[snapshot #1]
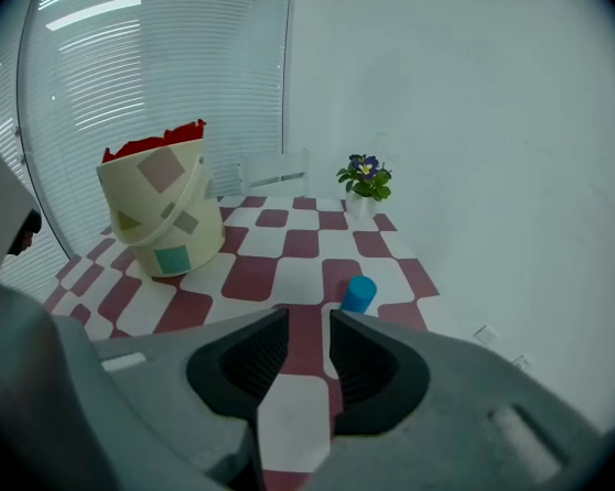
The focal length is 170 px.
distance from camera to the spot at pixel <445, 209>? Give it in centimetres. 47.0
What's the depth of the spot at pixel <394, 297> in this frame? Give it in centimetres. 22.2
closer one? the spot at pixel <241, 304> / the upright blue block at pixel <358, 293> upright blue block at pixel <358, 293>
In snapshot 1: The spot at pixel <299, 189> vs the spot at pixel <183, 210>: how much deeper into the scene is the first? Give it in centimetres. 64.7
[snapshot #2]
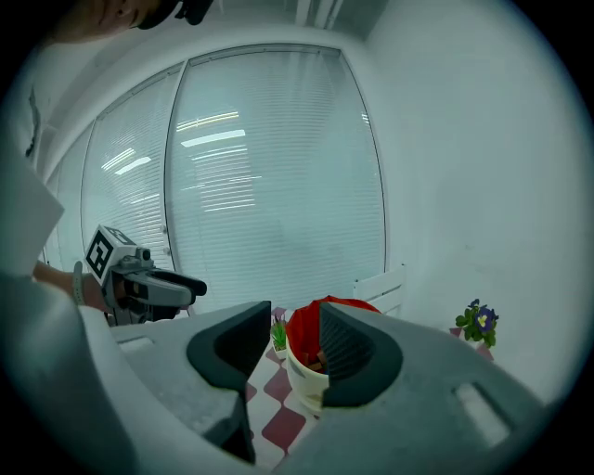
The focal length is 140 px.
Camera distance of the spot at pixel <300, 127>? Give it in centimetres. 58.3
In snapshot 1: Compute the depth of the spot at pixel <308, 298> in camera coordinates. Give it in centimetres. 22.1
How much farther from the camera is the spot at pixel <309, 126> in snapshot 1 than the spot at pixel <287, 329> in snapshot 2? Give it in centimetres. 44.8
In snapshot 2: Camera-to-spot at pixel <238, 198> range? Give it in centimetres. 58.4
